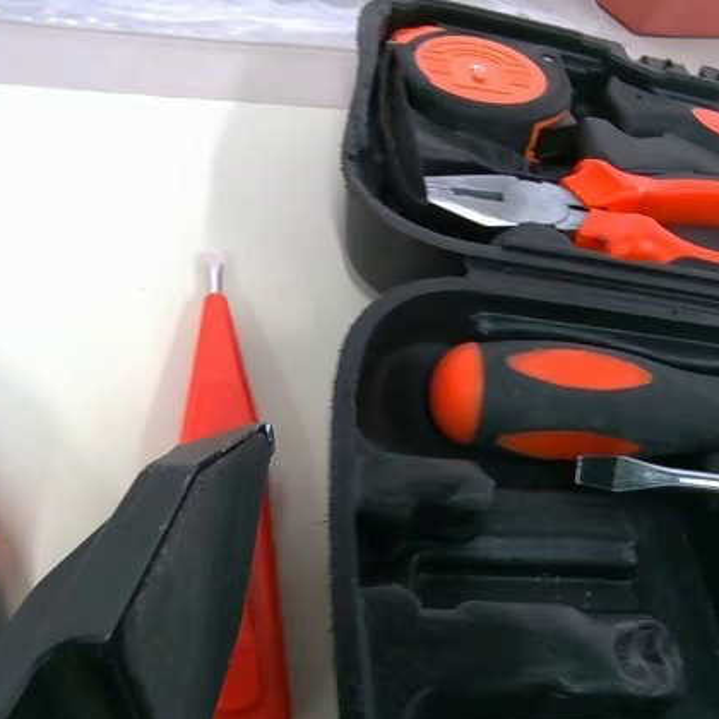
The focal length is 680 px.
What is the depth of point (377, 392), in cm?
14.6
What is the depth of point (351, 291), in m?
0.185
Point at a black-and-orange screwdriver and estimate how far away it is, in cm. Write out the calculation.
Location: (552, 401)
Opposite edges: (623, 353), (623, 454)
Apparent span = 454 - 353 = 101 px
Actual span ≈ 2.3 cm
Depth = focal length × actual span / apparent span = 680 × 2.3 / 101 = 15.5 cm
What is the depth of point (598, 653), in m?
0.117
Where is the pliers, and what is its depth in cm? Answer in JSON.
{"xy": [615, 209], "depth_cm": 19.1}
